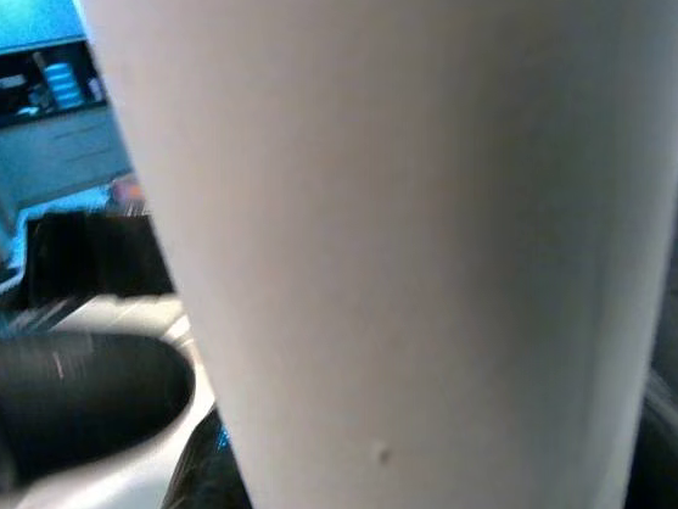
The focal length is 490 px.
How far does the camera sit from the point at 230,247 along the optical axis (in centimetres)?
4.8

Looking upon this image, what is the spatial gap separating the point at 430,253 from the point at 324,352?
14mm

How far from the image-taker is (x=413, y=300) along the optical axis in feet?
0.146

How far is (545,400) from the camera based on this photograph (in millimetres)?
50

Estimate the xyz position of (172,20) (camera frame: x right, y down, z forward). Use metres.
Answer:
(-0.014, -0.019, 0.041)

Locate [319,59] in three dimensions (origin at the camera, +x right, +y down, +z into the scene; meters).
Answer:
(-0.001, -0.015, 0.039)

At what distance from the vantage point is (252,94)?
41 mm

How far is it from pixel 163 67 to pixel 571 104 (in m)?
0.035

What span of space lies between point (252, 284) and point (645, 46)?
0.042 meters

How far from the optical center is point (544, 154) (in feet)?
0.134

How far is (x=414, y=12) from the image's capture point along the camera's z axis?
0.120 feet

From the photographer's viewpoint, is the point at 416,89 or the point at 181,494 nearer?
the point at 416,89

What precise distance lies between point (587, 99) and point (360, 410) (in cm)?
3.6

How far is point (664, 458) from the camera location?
0.197ft

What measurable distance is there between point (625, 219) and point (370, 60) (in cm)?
3.0

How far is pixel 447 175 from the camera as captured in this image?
0.133 ft

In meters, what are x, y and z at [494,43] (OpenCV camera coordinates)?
(0.012, -0.016, 0.038)

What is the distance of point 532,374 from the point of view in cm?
4.9
